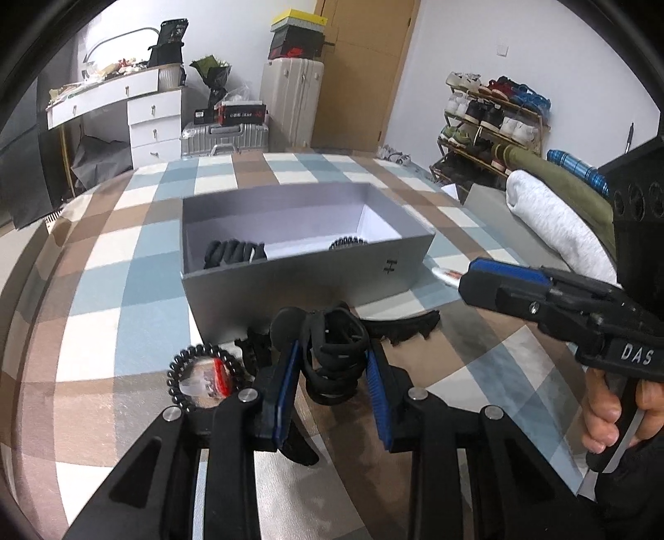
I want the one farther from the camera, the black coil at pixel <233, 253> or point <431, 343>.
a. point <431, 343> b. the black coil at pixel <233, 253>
a

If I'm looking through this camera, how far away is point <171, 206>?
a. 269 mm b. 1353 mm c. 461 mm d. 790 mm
a

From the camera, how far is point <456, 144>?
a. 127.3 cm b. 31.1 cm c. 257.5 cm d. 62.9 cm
a

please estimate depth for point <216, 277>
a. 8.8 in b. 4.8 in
b

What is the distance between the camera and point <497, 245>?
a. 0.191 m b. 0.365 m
b

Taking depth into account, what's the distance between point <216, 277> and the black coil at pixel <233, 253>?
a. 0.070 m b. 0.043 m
b

